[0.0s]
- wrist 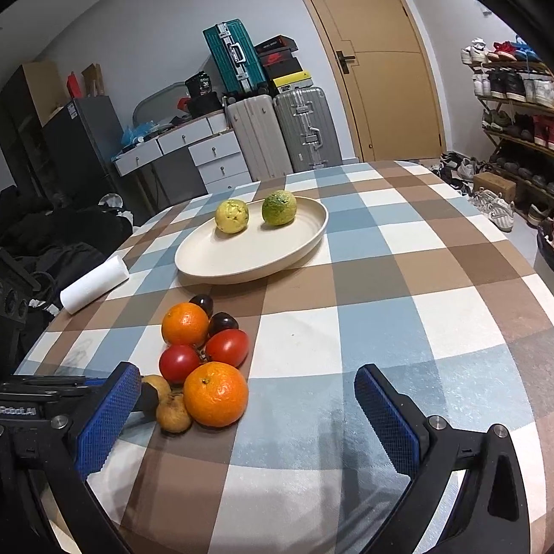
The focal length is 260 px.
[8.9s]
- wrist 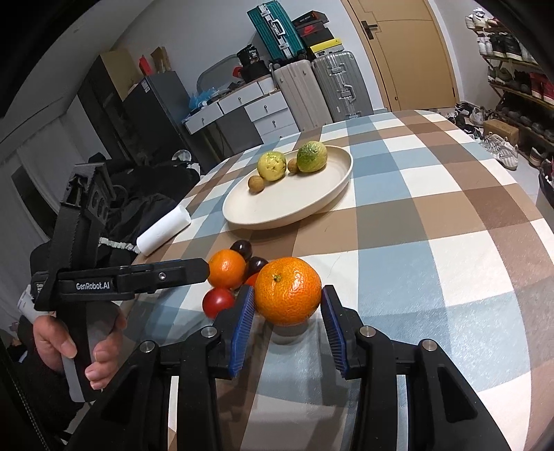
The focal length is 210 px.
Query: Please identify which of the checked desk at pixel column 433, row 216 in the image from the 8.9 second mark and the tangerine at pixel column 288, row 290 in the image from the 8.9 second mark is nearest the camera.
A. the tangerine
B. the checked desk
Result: A
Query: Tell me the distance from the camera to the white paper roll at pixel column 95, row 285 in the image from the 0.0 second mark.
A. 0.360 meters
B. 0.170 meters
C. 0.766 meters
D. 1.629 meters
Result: A
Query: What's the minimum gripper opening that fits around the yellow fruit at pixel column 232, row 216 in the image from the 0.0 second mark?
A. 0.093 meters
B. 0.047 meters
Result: B
